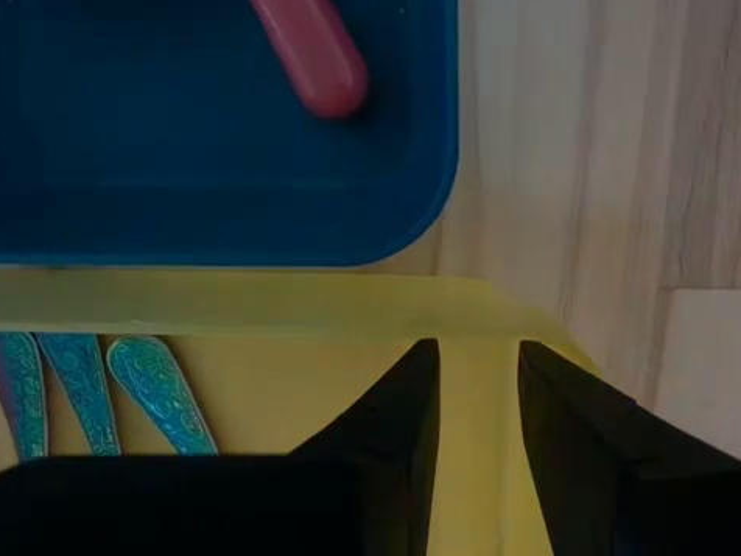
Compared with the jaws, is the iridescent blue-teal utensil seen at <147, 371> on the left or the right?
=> My answer: left.
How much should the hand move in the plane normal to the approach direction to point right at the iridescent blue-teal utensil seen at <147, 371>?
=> Go 10.3 cm left and 2.4 cm down.
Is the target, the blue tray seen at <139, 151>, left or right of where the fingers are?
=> That's left.
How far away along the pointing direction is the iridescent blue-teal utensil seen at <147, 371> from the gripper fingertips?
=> Close to 4.0 cm.
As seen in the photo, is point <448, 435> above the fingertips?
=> No.
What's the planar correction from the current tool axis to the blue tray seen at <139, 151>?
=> You'd move 9.7 cm left and 4.1 cm up.
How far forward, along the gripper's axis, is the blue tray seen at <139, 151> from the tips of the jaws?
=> 4.9 cm along the approach axis.
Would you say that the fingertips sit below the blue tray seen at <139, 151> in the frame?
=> Yes.
